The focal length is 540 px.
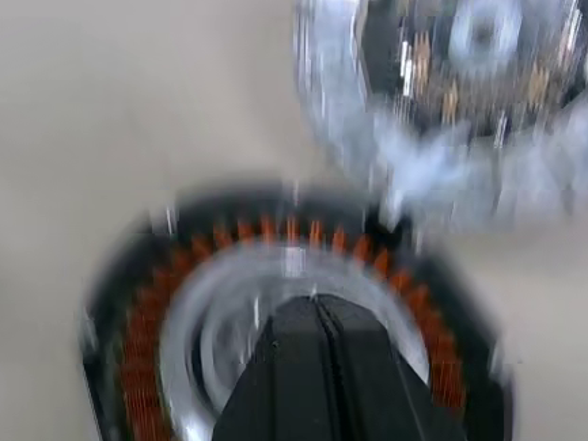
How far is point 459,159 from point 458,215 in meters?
0.014

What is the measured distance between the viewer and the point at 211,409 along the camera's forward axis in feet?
0.351

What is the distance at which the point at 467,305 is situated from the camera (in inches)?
5.22

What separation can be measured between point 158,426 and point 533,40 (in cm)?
12.1

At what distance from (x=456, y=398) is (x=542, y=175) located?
0.183 feet

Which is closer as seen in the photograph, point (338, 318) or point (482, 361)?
point (338, 318)

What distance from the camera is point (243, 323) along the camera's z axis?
0.116m

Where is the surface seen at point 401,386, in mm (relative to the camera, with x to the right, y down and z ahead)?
(13, 21, 67)

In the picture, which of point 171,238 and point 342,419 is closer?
point 342,419

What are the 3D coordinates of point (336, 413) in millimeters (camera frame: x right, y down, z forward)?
(5, 23, 64)

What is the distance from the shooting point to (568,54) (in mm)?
130

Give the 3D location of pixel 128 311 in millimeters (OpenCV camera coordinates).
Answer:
(-36, 20, 112)

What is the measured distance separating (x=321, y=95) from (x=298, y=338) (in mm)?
84

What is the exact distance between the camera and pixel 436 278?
13.7cm

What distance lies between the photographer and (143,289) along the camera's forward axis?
0.115 metres

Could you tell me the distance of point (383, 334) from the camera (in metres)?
0.077

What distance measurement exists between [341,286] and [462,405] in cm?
3.7

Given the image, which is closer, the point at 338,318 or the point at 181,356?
the point at 338,318

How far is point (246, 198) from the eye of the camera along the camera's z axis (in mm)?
133

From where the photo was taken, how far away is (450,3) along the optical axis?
0.136 metres
